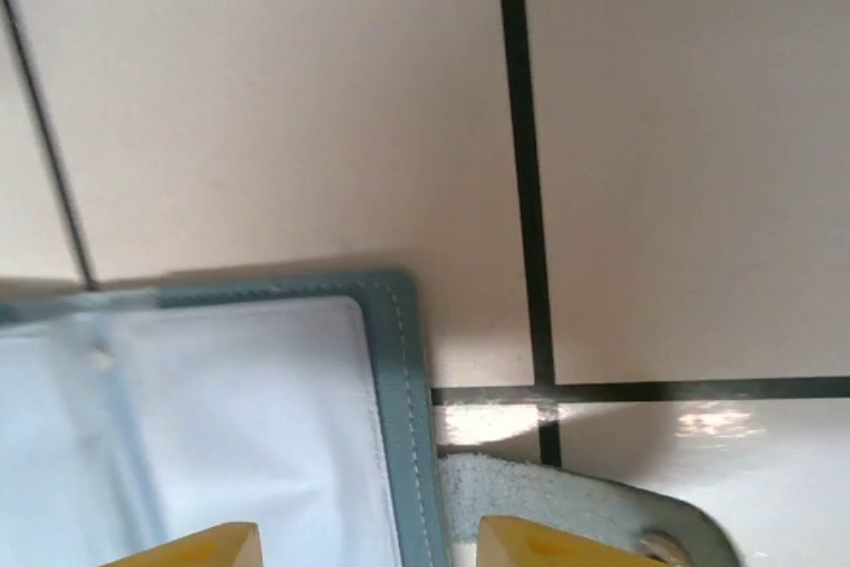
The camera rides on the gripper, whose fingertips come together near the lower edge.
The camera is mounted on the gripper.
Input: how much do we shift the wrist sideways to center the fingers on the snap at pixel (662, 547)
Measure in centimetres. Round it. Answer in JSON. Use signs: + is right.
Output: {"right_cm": 6}
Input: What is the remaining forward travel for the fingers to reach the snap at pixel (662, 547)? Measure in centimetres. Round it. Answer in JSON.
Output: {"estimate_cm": 2}
